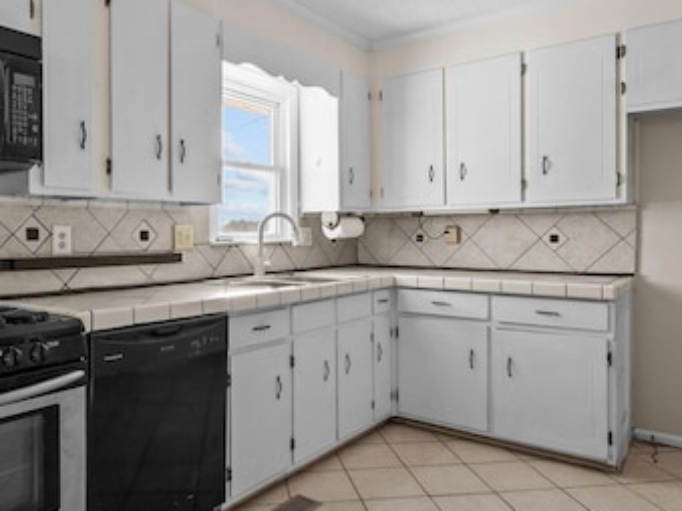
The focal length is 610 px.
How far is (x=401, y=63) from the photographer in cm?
405

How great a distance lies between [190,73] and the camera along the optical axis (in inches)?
106

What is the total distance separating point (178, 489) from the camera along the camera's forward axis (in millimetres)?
2148

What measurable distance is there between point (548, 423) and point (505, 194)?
1292 mm

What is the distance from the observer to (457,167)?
380 cm

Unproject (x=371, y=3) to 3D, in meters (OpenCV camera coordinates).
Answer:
(0.15, -1.41, 3.50)

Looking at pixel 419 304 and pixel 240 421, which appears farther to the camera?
pixel 419 304

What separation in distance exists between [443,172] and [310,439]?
187 cm

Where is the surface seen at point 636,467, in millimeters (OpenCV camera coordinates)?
(1436, 1044, 3119)

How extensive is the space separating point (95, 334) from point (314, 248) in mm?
2315

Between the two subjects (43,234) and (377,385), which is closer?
(43,234)

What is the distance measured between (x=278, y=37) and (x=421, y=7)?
2.81 feet

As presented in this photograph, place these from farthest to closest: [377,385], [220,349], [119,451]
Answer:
[377,385]
[220,349]
[119,451]

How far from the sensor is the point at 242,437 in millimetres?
2459

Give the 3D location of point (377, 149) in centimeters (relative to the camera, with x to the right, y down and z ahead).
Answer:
(23, -70, 413)

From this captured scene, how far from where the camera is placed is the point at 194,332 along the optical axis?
220cm

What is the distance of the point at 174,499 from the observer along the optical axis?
2.13 m

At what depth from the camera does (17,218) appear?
2.24 metres

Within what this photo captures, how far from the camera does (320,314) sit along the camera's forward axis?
2.93m

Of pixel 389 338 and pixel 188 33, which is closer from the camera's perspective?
pixel 188 33

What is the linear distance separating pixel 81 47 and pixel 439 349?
2.32 m

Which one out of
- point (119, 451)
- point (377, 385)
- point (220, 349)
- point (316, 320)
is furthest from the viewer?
point (377, 385)

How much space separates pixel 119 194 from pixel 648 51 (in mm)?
2692
